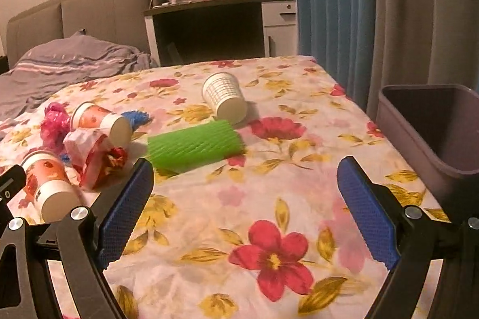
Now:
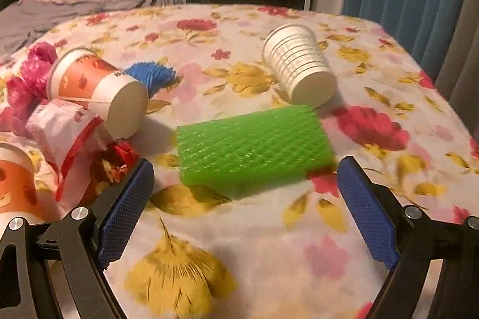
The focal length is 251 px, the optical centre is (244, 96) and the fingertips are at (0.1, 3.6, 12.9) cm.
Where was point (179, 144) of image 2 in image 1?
[148, 145]
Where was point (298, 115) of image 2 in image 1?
[218, 124]
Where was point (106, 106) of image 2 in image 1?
[108, 129]
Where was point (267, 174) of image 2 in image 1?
[198, 156]
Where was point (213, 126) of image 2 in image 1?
[167, 135]
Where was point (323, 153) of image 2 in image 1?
[232, 143]
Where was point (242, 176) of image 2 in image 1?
[183, 158]
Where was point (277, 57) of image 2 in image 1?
[208, 94]
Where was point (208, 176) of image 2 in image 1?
[164, 159]
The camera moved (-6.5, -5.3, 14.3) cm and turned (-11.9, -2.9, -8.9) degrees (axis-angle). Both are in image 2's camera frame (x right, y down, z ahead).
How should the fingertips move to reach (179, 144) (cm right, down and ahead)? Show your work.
In image 1: (148, 145)
Lens distortion: small
Corrected for the turn = (148, 145) rotated by (11.9, 2.9, 8.9) degrees = (161, 78)
Parallax in y = 78 - 144 = -66 px
Pixels from centre = 78 - 96 = -18 px
Depth = (focal length * move down - pixels from centre * move ahead) / parallax = (251 * (-5.3) - (-18) * 14.3) / (-66) = (-1330.3 - (-257.4)) / (-66) = -1072.9 / (-66) = 16.3 cm
Right of the camera ≈ -4.4 cm
Down from the camera ≈ 3.3 cm
From the fingertips = (right, down, depth) - fingertips = (-4.4, 3.3, 16.3) - (0.1, 3.6, 12.9) = (-4.5, -0.3, 3.4) cm
If I closed now, would that point be between the fingertips? no
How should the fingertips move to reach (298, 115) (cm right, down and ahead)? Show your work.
In image 1: (218, 124)
Lens distortion: small
Corrected for the turn = (218, 124) rotated by (11.9, 2.9, 8.9) degrees = (231, 69)
Parallax in x = 231 - 298 = -67 px
Pixels from centre = 231 - 244 = -13 px
Depth = (focal length * move right - pixels from centre * move ahead) / parallax = (251 * (-6.5) - (-13) * 14.3) / (-67) = (-1631.5 - (-185.9)) / (-67) = -1445.6 / (-67) = 21.6 cm
Right of the camera = (x - centre x) * depth / focal length = (298 - 244) * 21.6 / 251 = 4.6 cm
Down from the camera = (y - centre y) * depth / focal length = (115 - 96) * 21.6 / 251 = 1.6 cm
From the fingertips = (right, down, depth) - fingertips = (4.6, 1.6, 21.6) - (0.1, 3.6, 12.9) = (4.5, -2.0, 8.7) cm
If I closed now, would that point be between the fingertips? no
